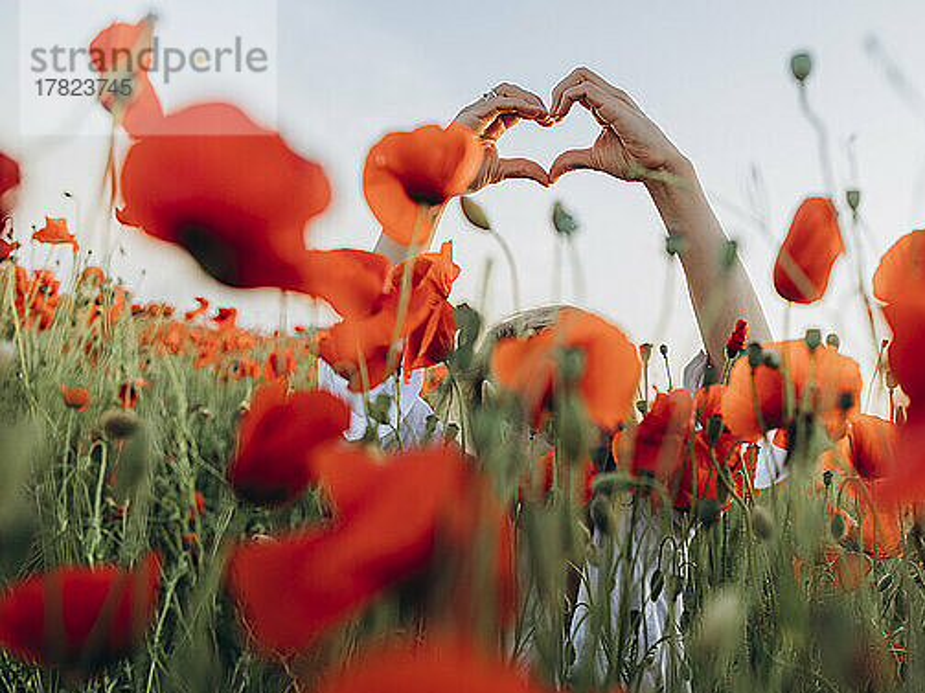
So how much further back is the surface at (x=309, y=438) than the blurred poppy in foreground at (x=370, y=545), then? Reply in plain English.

Depth difference is 3.7 inches.

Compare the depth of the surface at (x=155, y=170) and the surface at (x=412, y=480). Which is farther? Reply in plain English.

Looks like the surface at (x=155, y=170).

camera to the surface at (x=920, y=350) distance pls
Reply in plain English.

Somewhere near 15.4 inches.

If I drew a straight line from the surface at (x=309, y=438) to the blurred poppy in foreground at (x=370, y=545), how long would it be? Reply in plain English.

Close to 4.0 inches.

